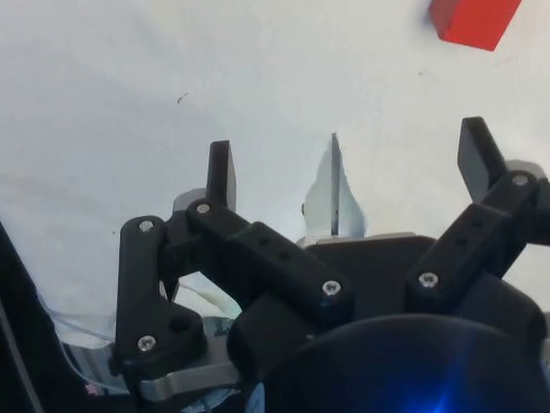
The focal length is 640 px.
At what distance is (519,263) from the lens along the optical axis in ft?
2.679

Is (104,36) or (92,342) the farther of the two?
(92,342)

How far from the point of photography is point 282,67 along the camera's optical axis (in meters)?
0.604

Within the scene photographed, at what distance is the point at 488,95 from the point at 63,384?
0.812 metres

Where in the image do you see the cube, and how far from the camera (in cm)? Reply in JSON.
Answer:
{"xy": [475, 4], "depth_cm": 50.7}

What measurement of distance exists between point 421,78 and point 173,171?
27.0 cm

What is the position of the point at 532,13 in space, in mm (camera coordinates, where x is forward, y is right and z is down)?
(571, 221, -166)

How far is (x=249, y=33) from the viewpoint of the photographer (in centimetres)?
57.9

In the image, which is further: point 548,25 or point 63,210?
point 63,210

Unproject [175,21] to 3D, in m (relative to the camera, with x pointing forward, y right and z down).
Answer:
(0.570, -0.087, -0.160)

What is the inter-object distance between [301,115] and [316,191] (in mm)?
105

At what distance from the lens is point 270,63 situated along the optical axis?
0.600 m

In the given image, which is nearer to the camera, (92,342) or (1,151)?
(1,151)

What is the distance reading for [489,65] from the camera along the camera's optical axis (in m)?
0.608

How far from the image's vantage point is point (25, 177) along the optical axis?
2.285ft

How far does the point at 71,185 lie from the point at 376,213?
340 mm

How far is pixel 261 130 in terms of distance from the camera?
654 millimetres

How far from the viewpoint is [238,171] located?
0.694 metres
